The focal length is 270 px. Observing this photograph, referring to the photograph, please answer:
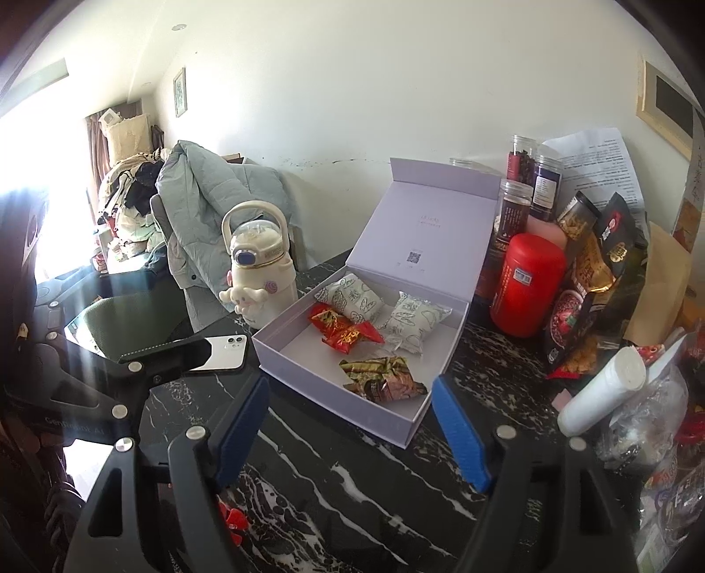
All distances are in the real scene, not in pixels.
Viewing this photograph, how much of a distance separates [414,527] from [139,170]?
2654 millimetres

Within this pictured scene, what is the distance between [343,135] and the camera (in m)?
0.705

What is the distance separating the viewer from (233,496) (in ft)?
0.707

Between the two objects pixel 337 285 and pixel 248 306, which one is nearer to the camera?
pixel 248 306

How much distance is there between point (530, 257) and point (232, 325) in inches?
19.39

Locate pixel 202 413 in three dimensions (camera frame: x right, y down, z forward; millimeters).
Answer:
(-195, 143, 298)

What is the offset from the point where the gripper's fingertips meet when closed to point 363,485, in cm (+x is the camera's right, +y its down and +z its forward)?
(1.3, 14.9, 10.5)

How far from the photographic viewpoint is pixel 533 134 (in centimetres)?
37.5

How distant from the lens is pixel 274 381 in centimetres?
34.7

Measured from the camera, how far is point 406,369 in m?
0.293

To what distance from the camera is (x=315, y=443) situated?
275mm

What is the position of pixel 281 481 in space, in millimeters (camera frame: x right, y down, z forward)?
(-73, 186, 236)

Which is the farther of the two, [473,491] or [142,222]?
[142,222]

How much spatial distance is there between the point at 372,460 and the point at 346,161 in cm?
78.1

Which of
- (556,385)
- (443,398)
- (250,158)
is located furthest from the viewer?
(250,158)

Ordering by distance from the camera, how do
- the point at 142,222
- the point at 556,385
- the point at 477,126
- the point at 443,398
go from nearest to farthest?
the point at 443,398 → the point at 556,385 → the point at 477,126 → the point at 142,222

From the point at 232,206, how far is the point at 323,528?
89.4cm

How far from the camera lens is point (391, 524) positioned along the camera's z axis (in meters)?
0.197

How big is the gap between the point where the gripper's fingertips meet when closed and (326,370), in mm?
237

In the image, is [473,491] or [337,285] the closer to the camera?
[473,491]

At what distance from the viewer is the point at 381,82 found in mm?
531

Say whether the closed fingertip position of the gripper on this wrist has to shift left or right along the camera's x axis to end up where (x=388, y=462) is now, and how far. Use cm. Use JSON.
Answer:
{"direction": "right", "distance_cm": 4.1}

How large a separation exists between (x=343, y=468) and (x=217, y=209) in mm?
869

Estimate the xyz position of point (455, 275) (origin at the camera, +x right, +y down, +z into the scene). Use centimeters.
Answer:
(16.6, -4.7, 40.3)

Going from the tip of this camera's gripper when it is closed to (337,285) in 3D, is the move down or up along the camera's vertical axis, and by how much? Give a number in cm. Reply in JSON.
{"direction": "up", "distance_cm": 6.7}

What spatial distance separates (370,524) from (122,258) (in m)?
2.408

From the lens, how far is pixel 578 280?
29.3cm
